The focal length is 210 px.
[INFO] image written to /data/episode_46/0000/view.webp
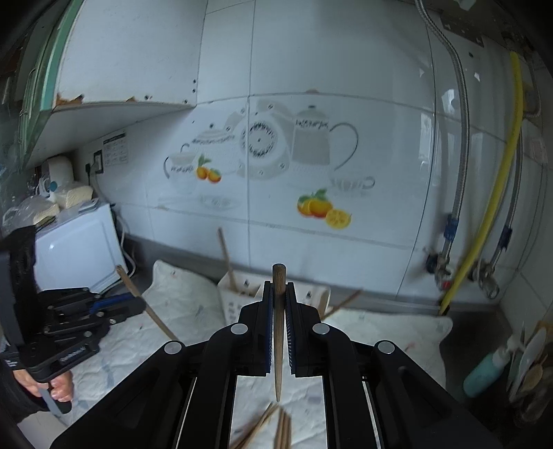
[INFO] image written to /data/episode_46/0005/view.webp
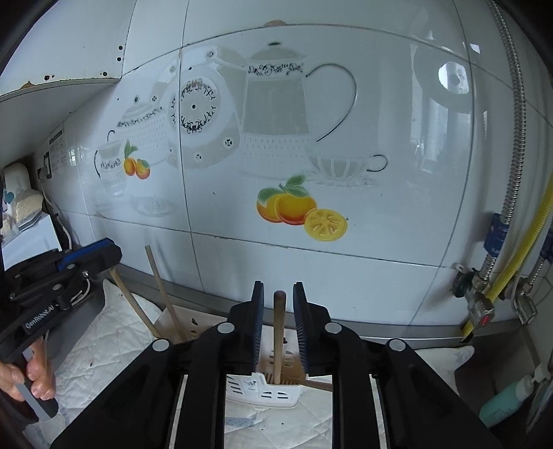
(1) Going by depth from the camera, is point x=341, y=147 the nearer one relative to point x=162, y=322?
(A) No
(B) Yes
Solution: (B)
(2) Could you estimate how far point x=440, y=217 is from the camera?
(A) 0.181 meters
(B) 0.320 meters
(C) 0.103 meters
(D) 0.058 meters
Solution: (A)
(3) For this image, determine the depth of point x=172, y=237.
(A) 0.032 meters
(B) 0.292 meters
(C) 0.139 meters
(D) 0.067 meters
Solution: (B)
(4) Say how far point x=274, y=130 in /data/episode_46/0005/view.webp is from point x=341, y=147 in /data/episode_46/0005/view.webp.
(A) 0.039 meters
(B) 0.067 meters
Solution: (B)
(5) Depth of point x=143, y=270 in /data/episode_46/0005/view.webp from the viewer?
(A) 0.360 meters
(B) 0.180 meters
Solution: (A)
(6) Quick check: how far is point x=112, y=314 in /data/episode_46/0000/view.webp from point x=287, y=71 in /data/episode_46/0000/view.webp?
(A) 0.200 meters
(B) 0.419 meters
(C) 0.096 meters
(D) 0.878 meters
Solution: (B)
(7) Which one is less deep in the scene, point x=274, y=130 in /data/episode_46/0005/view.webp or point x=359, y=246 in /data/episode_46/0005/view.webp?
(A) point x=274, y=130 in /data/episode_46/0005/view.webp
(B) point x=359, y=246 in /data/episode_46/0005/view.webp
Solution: (A)
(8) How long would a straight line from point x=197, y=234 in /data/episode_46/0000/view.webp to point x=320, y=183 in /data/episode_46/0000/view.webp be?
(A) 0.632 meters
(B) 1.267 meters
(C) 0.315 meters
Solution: (C)
